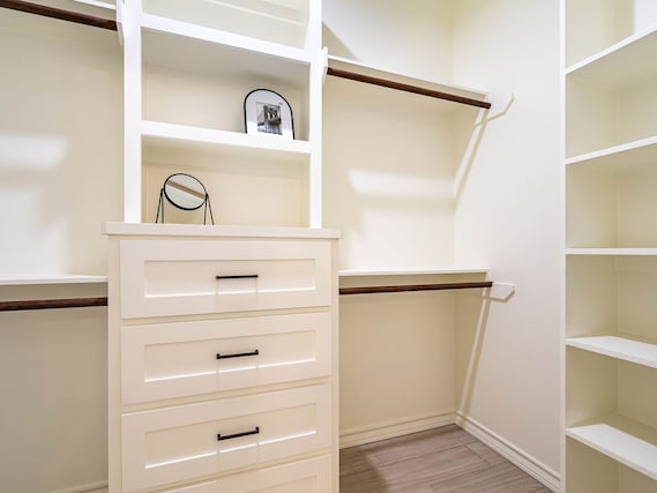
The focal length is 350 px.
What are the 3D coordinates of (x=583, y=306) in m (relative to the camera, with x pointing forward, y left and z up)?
(1.19, -0.90, -0.21)

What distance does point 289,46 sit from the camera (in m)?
1.52

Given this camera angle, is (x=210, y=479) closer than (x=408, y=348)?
Yes

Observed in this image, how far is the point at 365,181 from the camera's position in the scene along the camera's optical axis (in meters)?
1.85

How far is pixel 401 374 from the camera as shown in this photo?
192cm

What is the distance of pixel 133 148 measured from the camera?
1204mm

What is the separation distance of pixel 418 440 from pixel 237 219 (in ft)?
4.85

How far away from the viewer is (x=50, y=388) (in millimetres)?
1361

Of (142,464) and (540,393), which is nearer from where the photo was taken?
(142,464)

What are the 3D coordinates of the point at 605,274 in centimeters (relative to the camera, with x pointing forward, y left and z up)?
(122, -100, -10)

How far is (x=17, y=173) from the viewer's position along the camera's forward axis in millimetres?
1309

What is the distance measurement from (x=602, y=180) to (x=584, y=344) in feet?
1.93

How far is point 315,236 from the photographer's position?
1219mm

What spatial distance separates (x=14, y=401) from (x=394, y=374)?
1626 mm

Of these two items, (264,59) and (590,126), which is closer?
(590,126)

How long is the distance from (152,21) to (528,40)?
1.56 metres

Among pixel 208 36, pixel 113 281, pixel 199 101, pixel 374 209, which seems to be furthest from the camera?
pixel 374 209

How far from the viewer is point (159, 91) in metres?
1.47

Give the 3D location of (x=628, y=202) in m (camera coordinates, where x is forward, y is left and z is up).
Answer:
(1.21, -1.08, 0.16)

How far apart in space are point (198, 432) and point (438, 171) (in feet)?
5.63

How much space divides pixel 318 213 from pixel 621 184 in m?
1.13

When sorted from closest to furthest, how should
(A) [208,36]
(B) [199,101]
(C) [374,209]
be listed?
(A) [208,36] → (B) [199,101] → (C) [374,209]

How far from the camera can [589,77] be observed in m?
1.16
